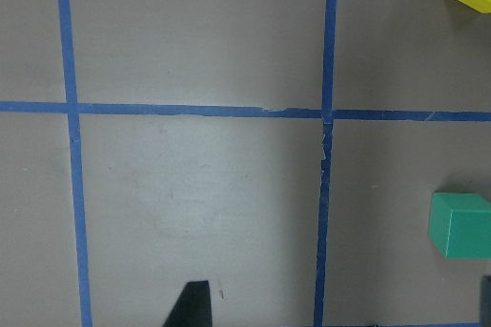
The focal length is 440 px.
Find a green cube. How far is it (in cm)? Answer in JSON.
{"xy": [464, 222], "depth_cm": 41.5}
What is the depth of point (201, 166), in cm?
43.5
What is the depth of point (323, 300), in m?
0.476
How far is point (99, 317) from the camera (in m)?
0.461
